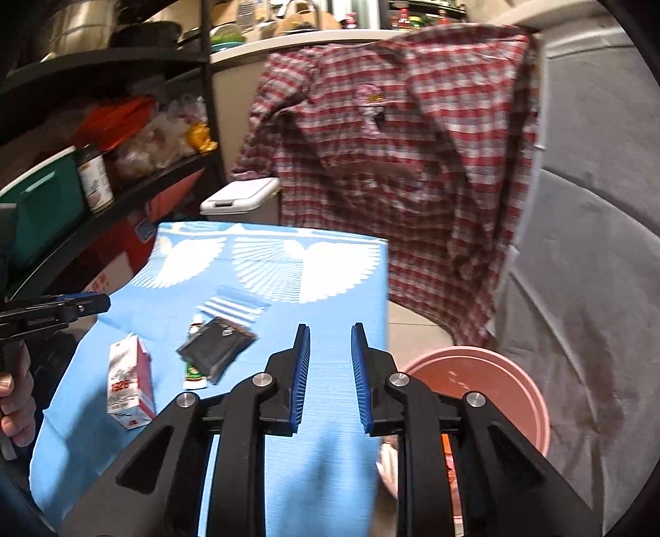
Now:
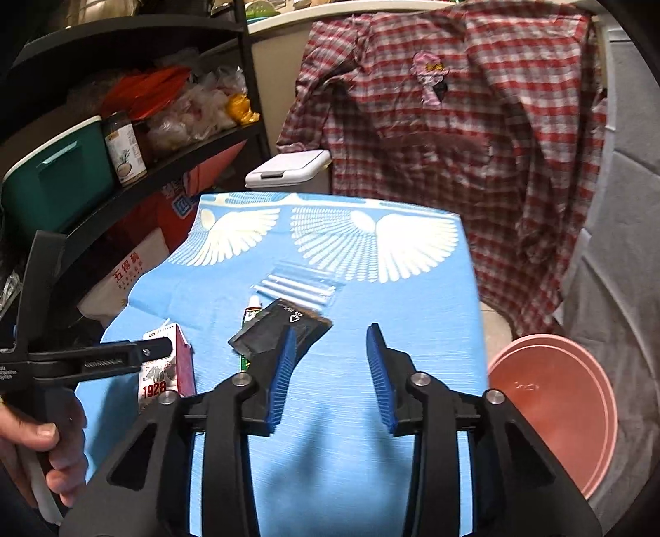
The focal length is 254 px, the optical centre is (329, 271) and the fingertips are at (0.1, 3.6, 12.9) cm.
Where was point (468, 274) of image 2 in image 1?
[381, 295]
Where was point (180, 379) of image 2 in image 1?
[139, 378]
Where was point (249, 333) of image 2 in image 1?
[193, 343]
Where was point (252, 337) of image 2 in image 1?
[195, 347]
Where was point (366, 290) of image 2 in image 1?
[288, 309]
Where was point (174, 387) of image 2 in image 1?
[134, 383]
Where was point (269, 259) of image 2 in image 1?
[213, 283]
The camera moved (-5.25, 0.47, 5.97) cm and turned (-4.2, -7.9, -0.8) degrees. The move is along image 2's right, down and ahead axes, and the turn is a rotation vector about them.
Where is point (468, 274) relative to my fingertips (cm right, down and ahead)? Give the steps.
Match in image 1: (381, 295)
Lens distortion: too large to triangulate
Estimated depth ≈ 28.2 cm
Right of the camera ≈ 17.2 cm
Down from the camera ≈ 0.4 cm
Offset = (right, down, depth) − fingertips = (17.2, 0.4, 28.2) − (0.1, 3.6, 12.9) = (17.1, -3.2, 15.3) cm
Would the fingertips close on that exact spot? no
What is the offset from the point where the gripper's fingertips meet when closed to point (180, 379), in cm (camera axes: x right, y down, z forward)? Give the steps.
Match in image 1: (139, 378)
Lens distortion: too large to triangulate
Estimated depth ≈ 18.1 cm
Right of the camera ≈ -13.2 cm
Down from the camera ≈ 9.5 cm
Offset = (right, down, depth) − fingertips = (-13.2, 9.5, 18.1) − (0.1, 3.6, 12.9) = (-13.3, 5.9, 5.2) cm
Would the fingertips close on that exact spot? no
